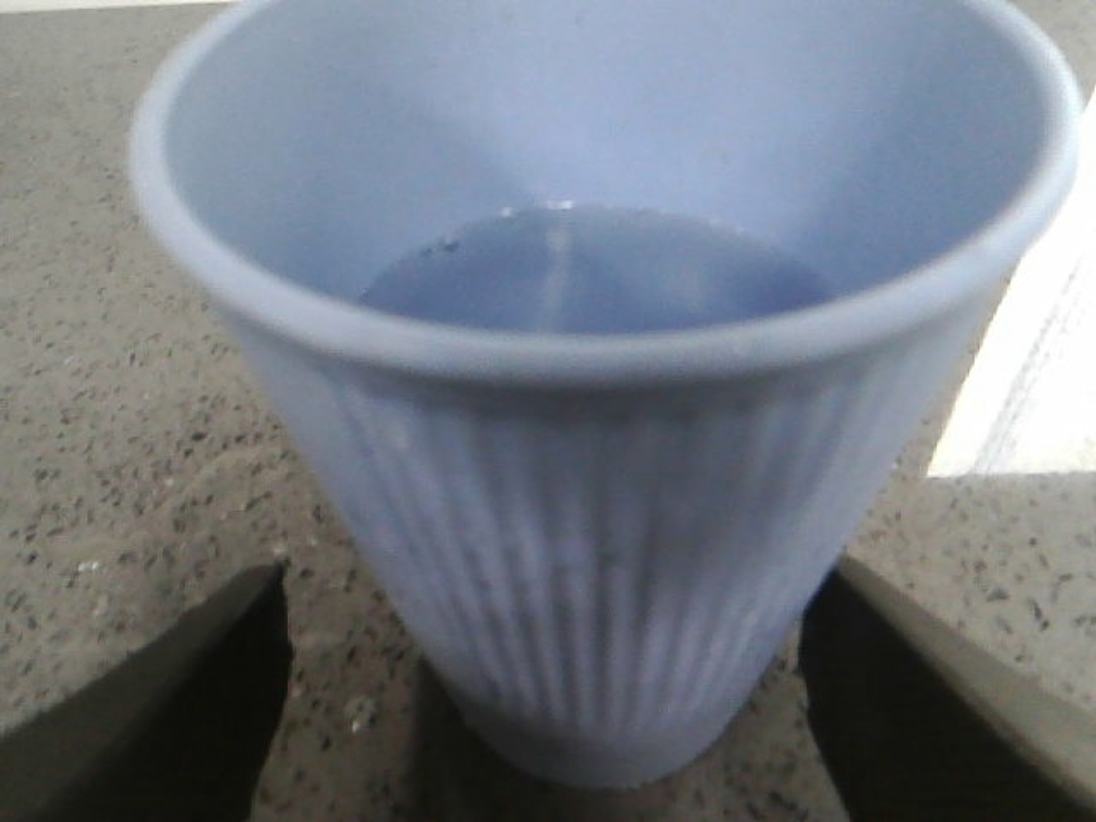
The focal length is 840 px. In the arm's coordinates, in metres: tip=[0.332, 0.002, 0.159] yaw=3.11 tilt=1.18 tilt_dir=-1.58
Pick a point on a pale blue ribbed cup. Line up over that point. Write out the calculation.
Pale blue ribbed cup: at (600, 523)
Spot straight below the gripper: (579, 744)
Error right in the picture: about 0.007 m
Error up in the picture: about -0.021 m (measured parallel to the ground, though from here the point appears above the landing spot)
Picture right, in the arm's axes = (cos(yaw), sin(yaw)) = (cos(3.11), sin(3.11)) = (-1.000, 0.032)
Picture up, in the arm's axes = (-sin(yaw), cos(yaw)) = (-0.032, -1.000)
Move = error right * picture right + error up * picture up = 0.007 * (-1.000, 0.032) + (-0.021) * (-0.032, -1.000) = (-0.006, 0.021) m
Goal = tip + move = (0.332, 0.002) + (-0.006, 0.021) = (0.326, 0.023) m
Length of the move = sqrt((-0.006)^2 + 0.021^2) = 0.022 m
Already lined up (within 0.02 m)? 0.022 >= 0.02, so no
